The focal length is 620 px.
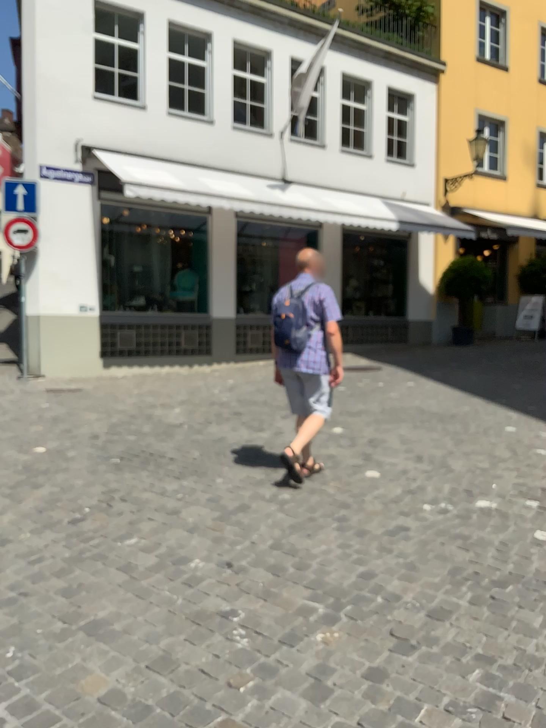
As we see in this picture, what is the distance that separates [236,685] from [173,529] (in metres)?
1.43

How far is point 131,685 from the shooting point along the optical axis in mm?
2137

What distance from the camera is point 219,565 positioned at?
119 inches

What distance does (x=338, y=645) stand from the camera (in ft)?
7.76

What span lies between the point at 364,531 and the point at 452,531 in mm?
510

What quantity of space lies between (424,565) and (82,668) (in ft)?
5.46

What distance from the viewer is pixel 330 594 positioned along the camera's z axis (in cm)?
275

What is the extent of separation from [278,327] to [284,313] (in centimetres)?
12

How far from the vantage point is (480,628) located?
2506mm

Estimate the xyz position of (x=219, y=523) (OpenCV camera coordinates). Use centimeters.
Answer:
(-32, 94, 357)

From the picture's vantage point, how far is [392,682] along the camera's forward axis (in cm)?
215

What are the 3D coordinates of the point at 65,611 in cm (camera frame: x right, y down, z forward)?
(-89, 106, 262)

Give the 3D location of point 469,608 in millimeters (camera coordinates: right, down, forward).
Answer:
(845, 1068, 2664)

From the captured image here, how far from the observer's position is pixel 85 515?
369 cm

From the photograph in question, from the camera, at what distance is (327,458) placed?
16.1 feet

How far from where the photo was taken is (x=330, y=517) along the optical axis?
3.67 m
